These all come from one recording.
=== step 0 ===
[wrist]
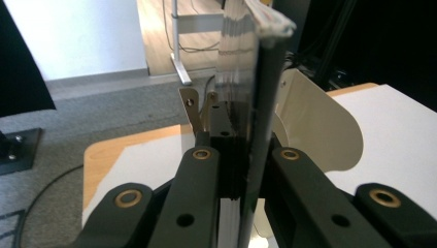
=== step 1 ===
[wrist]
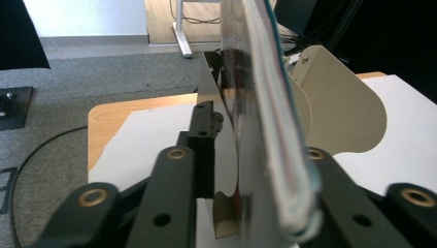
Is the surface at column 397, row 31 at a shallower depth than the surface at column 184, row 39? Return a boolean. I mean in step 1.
true
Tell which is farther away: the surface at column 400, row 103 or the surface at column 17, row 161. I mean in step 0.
The surface at column 17, row 161 is more distant.
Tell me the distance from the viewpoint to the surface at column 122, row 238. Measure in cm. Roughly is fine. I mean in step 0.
Its depth is about 5 centimeters.
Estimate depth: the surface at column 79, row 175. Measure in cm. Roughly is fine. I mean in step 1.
That's 97 centimeters.
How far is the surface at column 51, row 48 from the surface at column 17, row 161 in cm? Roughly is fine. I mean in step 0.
Approximately 72 centimeters.
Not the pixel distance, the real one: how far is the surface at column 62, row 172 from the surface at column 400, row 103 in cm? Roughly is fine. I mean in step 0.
It's about 138 centimeters.
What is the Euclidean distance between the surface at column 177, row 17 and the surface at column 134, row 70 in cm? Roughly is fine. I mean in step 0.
It's about 52 centimeters.
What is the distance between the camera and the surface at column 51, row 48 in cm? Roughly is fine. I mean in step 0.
Maybe 139 centimeters.
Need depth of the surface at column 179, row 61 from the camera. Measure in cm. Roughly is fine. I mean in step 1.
Looks like 164 centimeters.
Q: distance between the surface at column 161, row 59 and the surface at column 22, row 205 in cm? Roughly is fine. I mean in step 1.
approx 114 centimeters
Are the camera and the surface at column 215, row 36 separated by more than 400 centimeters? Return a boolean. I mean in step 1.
false
